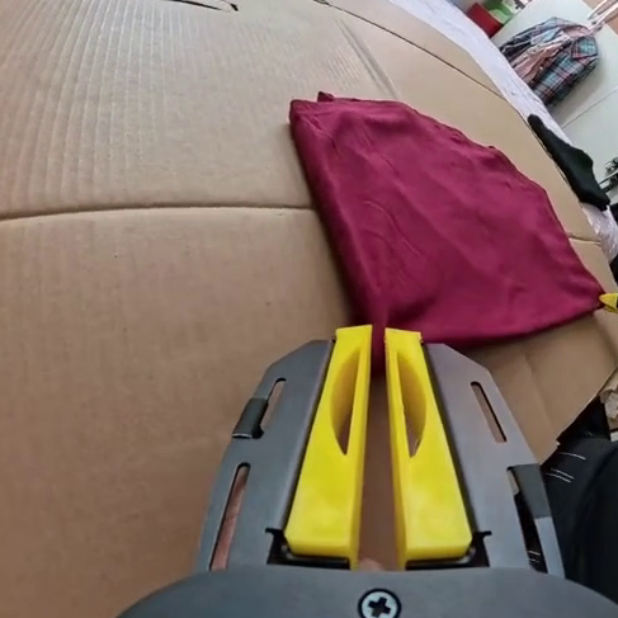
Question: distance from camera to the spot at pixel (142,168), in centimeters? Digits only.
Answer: 32

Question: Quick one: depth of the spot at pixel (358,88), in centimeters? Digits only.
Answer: 61

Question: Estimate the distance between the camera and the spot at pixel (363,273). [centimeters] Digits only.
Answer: 36

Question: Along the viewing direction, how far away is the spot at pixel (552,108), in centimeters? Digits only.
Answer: 287

